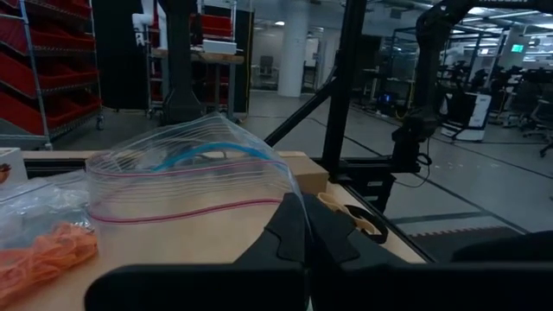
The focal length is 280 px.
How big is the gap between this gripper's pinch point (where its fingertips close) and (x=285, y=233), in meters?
0.038

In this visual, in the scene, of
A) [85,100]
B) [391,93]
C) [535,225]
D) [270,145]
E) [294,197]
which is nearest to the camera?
[294,197]

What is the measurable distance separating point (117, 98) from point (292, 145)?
239.7 centimetres

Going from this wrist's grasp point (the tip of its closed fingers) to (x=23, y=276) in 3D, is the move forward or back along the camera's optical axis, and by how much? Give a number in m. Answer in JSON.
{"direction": "forward", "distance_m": 0.178}

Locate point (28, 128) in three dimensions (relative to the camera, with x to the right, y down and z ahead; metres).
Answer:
(-2.217, -0.265, 2.458)

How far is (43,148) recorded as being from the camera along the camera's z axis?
8.278 feet

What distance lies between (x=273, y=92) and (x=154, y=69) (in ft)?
8.819

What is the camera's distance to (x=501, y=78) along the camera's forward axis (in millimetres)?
4582

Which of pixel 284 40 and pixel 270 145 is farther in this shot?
pixel 284 40

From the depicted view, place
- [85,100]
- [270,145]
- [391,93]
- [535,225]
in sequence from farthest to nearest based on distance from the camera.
1. [391,93]
2. [85,100]
3. [535,225]
4. [270,145]

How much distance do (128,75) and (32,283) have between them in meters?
3.893

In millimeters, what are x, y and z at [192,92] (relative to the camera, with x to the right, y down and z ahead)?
(-176, -133, 569)

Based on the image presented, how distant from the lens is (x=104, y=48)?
3.403 metres

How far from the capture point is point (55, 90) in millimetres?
2576

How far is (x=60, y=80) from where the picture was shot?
2.632 metres

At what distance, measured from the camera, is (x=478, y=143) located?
4.403 m

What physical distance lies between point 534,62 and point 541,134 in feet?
3.969

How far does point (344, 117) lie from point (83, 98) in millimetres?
3593

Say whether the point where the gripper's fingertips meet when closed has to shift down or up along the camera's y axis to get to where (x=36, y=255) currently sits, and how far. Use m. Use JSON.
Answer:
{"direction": "down", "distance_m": 0.088}

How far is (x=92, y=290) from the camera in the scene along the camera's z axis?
0.117 ft

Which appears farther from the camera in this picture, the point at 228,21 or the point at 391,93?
the point at 391,93

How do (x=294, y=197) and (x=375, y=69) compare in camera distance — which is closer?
(x=294, y=197)

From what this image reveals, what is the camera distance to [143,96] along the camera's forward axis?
3.760 m

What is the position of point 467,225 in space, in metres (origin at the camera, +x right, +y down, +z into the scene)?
(1.369, 0.484, 2.002)

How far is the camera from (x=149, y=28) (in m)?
2.452

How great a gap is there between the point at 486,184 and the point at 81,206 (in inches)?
133.62

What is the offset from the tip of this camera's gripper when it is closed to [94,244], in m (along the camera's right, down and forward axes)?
(-0.246, 0.093, 0.246)
